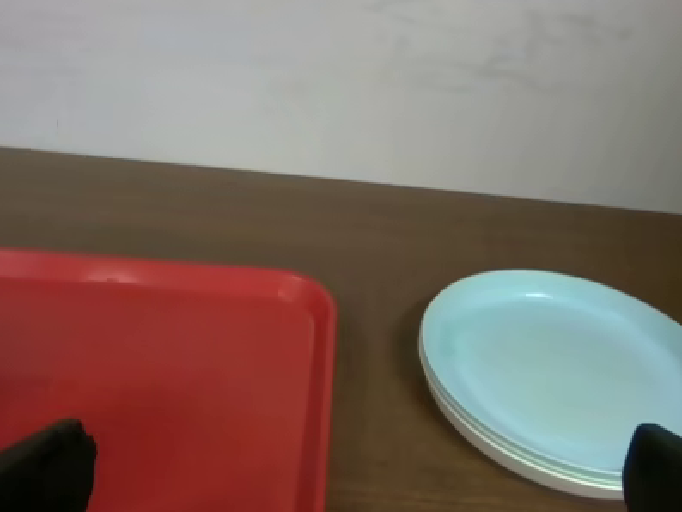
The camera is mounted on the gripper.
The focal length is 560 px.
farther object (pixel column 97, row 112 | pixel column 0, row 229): pixel column 97, row 112
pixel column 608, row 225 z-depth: 570mm
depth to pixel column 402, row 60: 546mm
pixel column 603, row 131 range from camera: 567mm
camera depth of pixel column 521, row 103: 560mm
